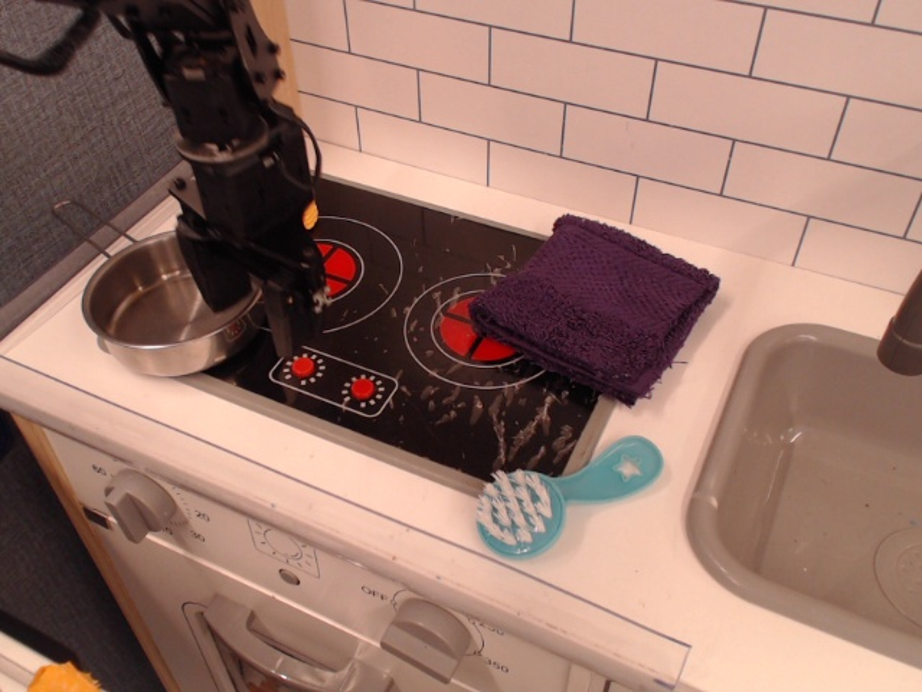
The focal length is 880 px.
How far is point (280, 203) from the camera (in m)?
0.41
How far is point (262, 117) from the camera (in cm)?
39.4
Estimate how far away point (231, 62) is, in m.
0.35
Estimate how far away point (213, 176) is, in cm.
38.4
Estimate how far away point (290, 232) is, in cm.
40.2
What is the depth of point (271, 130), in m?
0.39
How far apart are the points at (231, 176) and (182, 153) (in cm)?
2.2
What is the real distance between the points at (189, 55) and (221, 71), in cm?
2.1
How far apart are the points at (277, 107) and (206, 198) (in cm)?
5.2
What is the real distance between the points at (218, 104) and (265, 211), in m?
0.06
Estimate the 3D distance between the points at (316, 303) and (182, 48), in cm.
12.2
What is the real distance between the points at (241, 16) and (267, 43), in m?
0.04
